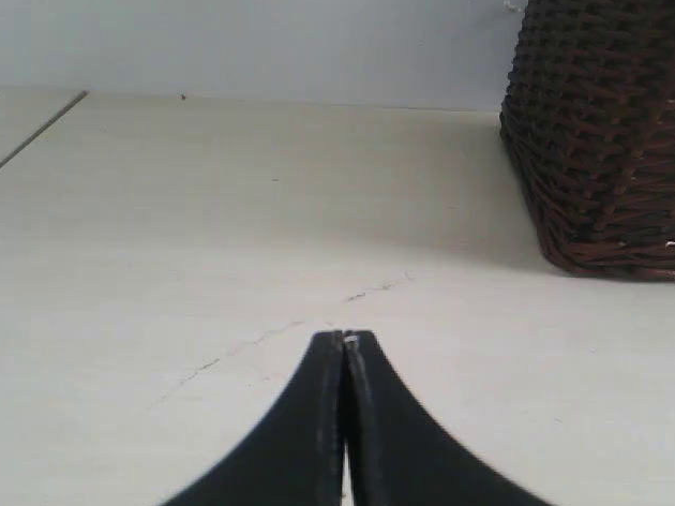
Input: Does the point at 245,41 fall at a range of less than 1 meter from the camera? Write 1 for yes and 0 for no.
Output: 1
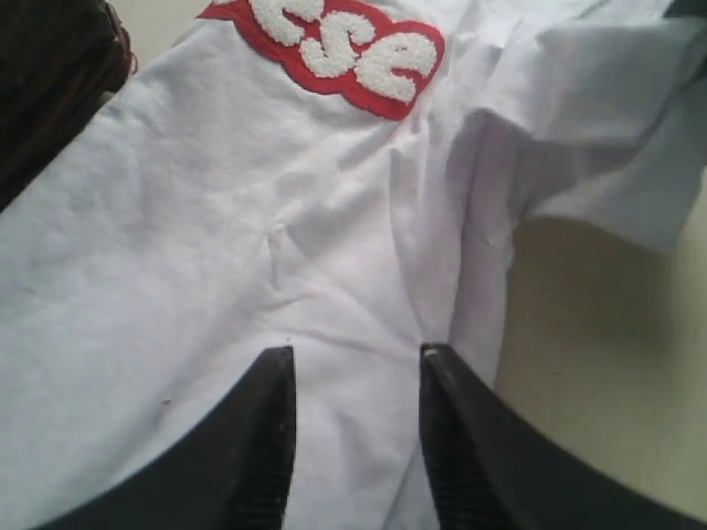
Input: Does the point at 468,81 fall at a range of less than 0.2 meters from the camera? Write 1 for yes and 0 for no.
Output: 0
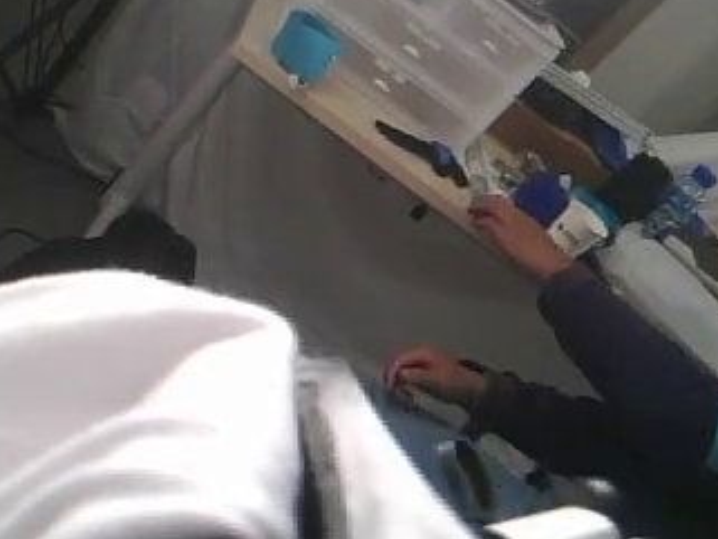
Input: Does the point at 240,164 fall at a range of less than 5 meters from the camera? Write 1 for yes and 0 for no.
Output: 1
